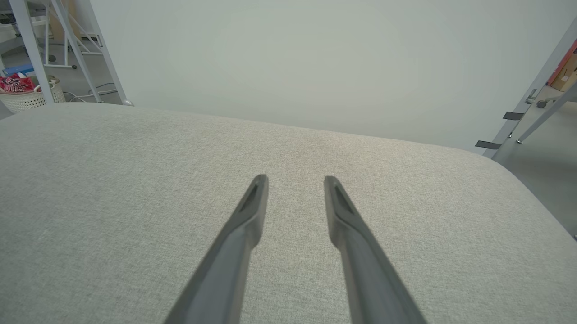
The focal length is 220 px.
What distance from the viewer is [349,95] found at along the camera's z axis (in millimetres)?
600

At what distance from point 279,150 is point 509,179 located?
1.328 ft

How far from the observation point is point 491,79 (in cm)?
50.7

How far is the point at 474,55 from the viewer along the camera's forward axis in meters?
0.48

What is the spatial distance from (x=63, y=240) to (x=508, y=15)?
0.82m

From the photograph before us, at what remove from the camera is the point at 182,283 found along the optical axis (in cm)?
19.9

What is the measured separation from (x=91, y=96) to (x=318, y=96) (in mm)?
1508

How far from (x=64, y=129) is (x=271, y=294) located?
47.3 cm

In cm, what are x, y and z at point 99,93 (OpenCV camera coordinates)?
(-122.2, -43.7, 139.0)

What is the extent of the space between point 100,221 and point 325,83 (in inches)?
21.47

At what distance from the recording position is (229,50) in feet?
1.94

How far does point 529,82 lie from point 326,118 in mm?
488

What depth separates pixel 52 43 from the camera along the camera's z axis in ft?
6.30

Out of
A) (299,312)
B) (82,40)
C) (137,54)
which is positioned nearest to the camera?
(299,312)

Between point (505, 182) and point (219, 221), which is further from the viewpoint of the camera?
point (505, 182)

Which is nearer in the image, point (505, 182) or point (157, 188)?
point (157, 188)

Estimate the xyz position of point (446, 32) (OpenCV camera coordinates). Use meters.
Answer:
(0.348, -0.283, 0.470)

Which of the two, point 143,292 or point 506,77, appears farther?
point 506,77

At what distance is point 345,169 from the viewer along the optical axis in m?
0.34

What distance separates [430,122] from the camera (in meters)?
0.60

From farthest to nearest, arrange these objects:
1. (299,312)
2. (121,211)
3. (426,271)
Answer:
(121,211)
(426,271)
(299,312)

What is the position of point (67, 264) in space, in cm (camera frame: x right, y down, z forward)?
(-21.5, 10.1, 20.4)

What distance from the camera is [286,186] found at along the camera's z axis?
0.30 metres
